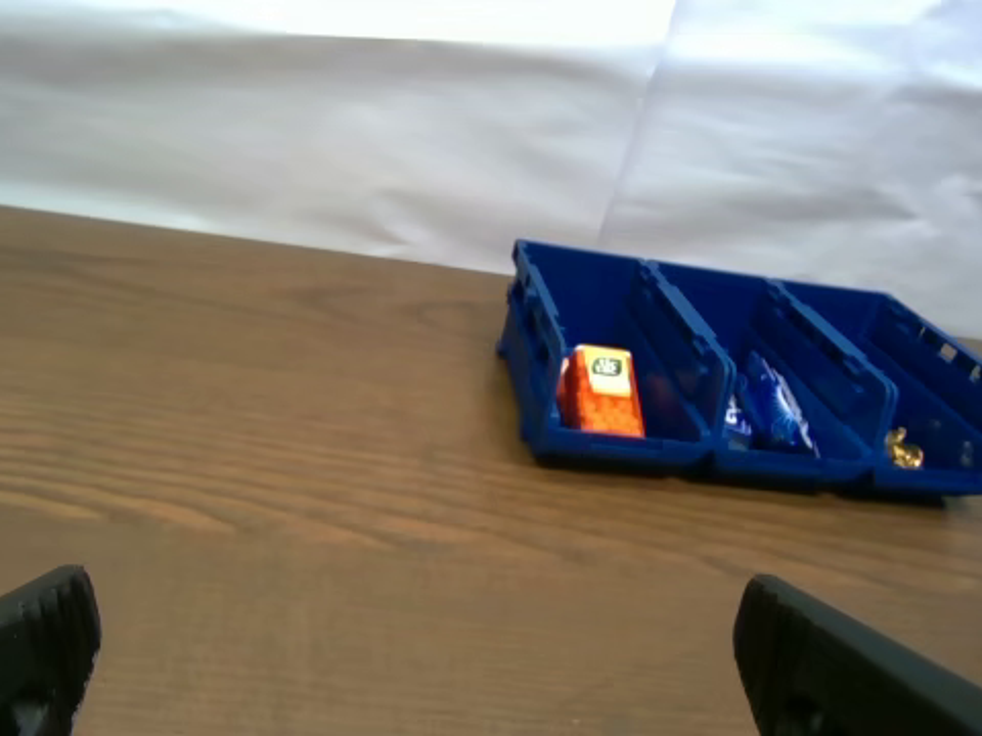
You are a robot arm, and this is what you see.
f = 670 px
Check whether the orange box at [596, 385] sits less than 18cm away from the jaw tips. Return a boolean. False
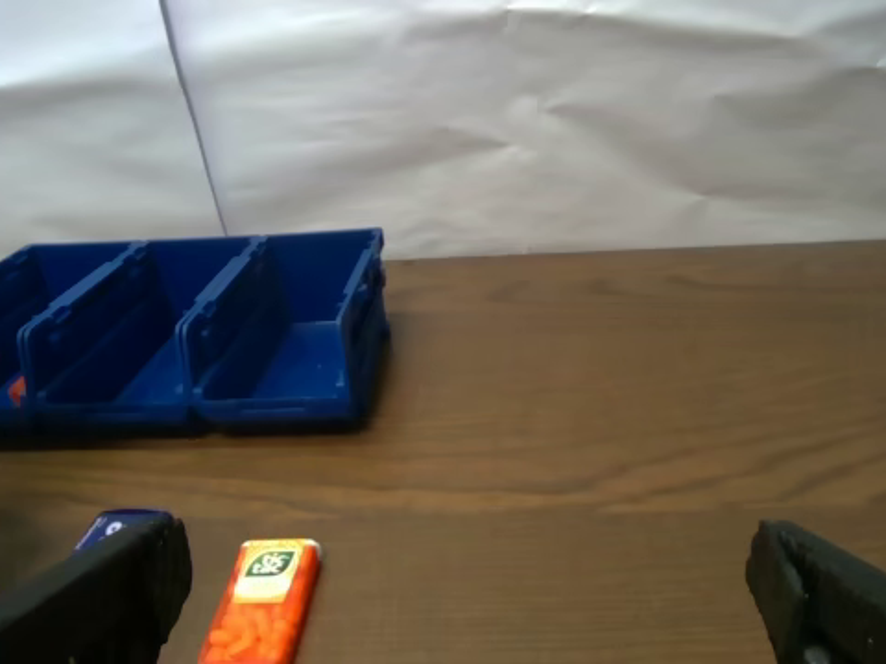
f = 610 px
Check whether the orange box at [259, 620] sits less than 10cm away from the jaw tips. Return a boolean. False
